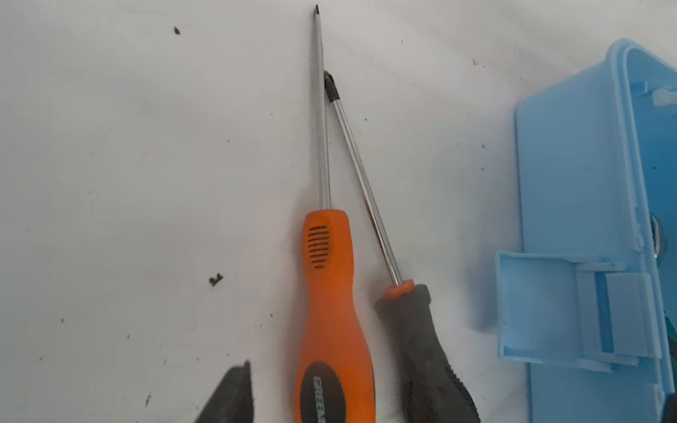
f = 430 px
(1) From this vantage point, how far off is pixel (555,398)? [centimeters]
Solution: 23.1 cm, roughly.
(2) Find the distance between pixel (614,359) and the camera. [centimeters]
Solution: 19.9 cm from the camera.
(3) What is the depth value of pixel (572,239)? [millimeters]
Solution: Roughly 229 mm from the viewpoint.
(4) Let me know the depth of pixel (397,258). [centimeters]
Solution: The camera is 22.0 cm from pixel (397,258).
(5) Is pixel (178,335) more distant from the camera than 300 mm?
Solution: no
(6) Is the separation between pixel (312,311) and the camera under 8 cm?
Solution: no
